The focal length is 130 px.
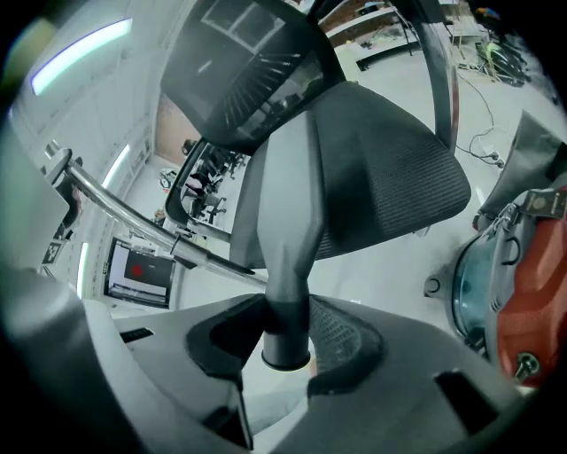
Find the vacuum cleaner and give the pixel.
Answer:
(532, 302)

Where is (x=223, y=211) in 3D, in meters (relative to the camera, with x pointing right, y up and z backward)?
(-1.089, 0.325, -2.185)

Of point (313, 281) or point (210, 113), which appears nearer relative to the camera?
point (210, 113)

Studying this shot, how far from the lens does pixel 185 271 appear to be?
3.641 metres

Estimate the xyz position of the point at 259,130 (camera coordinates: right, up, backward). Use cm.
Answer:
(-9.5, 34.5, -39.9)

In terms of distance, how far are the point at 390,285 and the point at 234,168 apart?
10.026 feet

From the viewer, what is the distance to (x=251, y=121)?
36.0 centimetres

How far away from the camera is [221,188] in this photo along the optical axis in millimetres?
3213

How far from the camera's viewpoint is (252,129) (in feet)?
1.271

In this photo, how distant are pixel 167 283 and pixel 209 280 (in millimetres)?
4404

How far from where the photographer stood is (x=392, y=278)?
18.44 inches

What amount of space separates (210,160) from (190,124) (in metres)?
1.768

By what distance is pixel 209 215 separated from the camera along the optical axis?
2305 millimetres

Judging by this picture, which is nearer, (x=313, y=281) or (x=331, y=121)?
(x=331, y=121)

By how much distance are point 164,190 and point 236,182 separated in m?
1.292

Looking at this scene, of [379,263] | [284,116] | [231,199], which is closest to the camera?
[284,116]

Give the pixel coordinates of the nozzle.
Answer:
(288, 223)

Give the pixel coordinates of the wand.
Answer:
(134, 217)

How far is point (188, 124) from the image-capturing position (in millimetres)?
2456

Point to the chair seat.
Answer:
(390, 169)

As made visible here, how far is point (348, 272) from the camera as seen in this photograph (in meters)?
0.613
